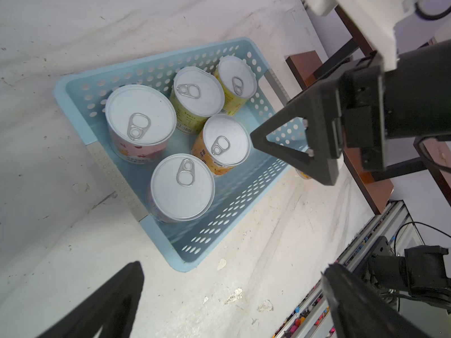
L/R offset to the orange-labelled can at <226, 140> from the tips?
I'd say 1.4 centimetres to the left.
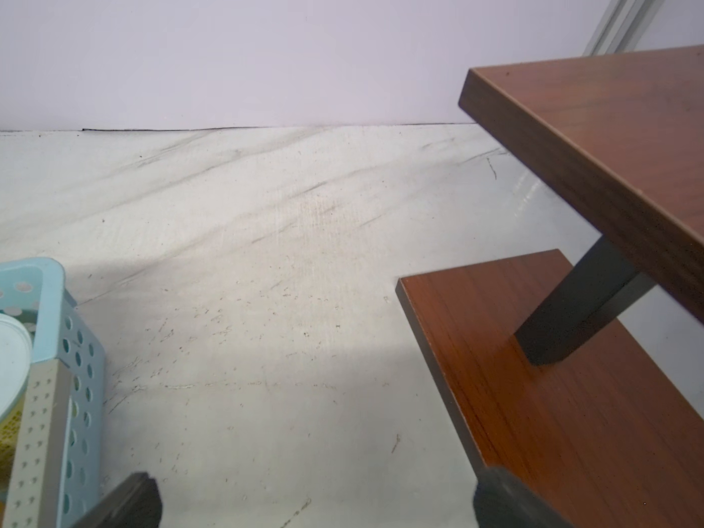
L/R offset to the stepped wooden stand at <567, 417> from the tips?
I'd say 15.9 centimetres to the right.
